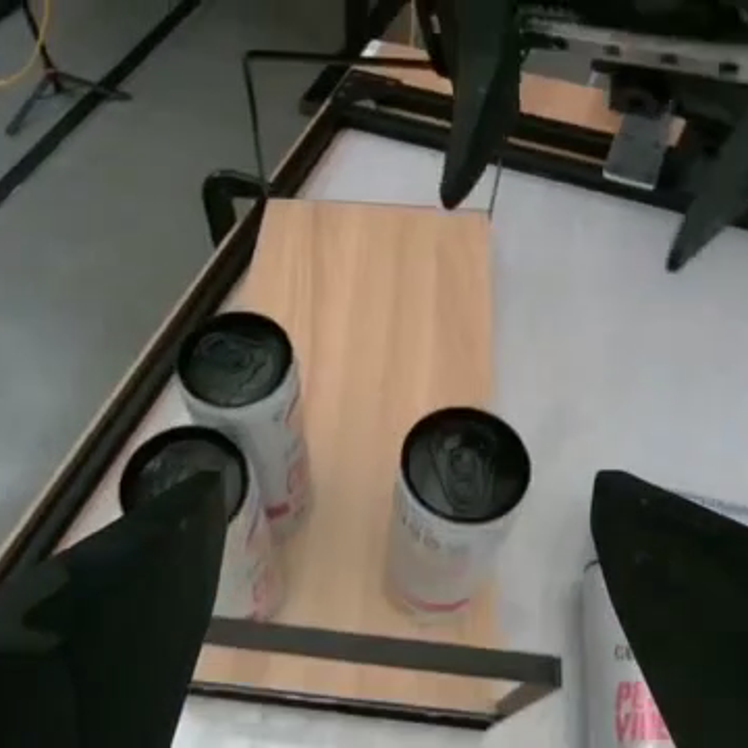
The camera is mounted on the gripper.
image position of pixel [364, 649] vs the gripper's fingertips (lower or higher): lower
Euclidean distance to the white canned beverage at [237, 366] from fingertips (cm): 21
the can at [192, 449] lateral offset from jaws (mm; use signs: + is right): -75
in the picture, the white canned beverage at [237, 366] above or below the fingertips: above
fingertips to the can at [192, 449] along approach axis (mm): 164
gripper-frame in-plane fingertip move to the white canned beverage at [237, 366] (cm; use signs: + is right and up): (-6, -5)
